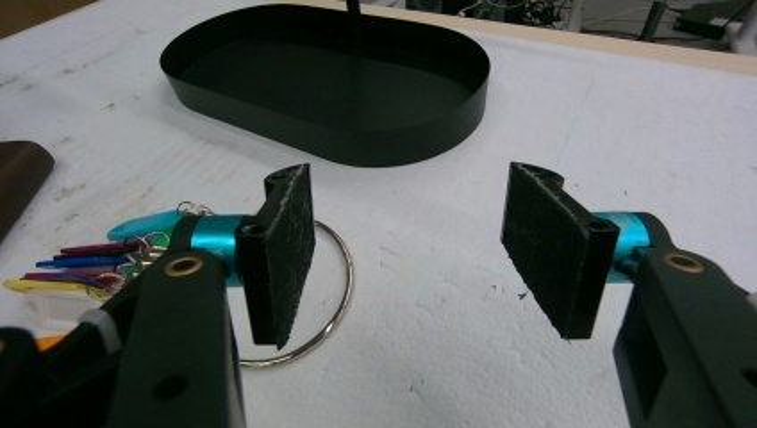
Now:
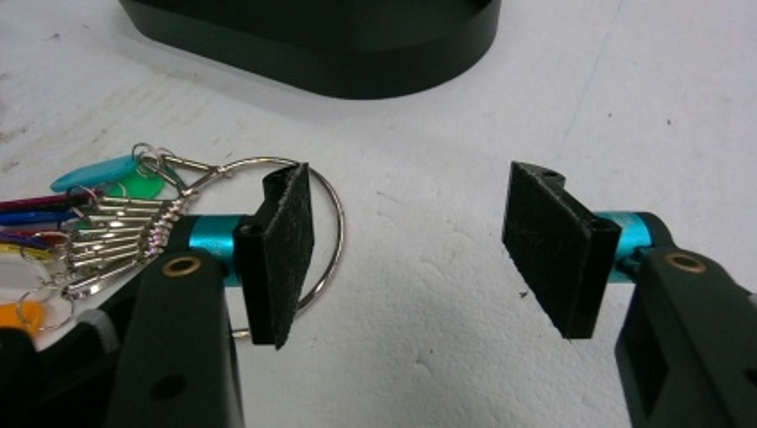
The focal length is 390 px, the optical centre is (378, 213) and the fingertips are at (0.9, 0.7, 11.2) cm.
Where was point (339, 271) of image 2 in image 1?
[347, 313]
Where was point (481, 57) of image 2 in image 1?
[470, 134]
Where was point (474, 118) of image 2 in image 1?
[463, 185]
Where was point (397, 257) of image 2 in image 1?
[396, 302]
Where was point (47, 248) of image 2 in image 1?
[105, 287]
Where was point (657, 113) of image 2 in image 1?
[616, 184]
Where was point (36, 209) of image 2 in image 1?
[98, 254]
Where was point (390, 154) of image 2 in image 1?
[392, 214]
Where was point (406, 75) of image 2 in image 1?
[407, 148]
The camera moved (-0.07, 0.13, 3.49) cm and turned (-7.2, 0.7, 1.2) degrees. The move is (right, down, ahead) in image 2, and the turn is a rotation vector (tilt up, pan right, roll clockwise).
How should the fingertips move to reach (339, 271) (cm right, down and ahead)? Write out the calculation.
Same point in image 1: (347, 313)
Lens distortion: small
With the camera's turn undone = (347, 313) rotated by (7.2, -0.7, -1.2) degrees = (345, 263)
Disparity in y = 263 - 271 = -8 px, too small to triangulate
Depth ≈ 15.6 cm
Right of the camera = (x - centre x) * depth / focal length = (339 - 378) * 15.6 / 390 = -1.6 cm
Down from the camera = (y - centre y) * depth / focal length = (271 - 213) * 15.6 / 390 = 2.3 cm
From the fingertips = (right, down, depth) - fingertips = (-1.6, 2.3, 15.6) - (0.9, 0.7, 11.2) = (-2.5, 1.6, 4.4) cm
Between the fingers? no
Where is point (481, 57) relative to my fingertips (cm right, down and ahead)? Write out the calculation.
Same point in image 1: (470, 134)
Lens distortion: small
With the camera's turn undone = (470, 134) rotated by (7.2, -0.7, -1.2) degrees = (466, 80)
Disparity in y = 80 - 57 = 23 px
Pixels from centre = 80 - 213 = -133 px
Depth = (focal length * move down - pixels from centre * move ahead) / disparity = (390 * 0.13 - (-133) * 3.49) / 23 = (50.7 - (-464.17)) / 23 = 514.87 / 23 = 22.4 cm
Right of the camera = (x - centre x) * depth / focal length = (481 - 378) * 22.4 / 390 = 5.9 cm
Down from the camera = (y - centre y) * depth / focal length = (57 - 213) * 22.4 / 390 = -9.0 cm
From the fingertips = (right, down, depth) - fingertips = (5.9, -9.0, 22.4) - (0.9, 0.7, 11.2) = (5.0, -9.7, 11.2) cm
Between the fingers? no
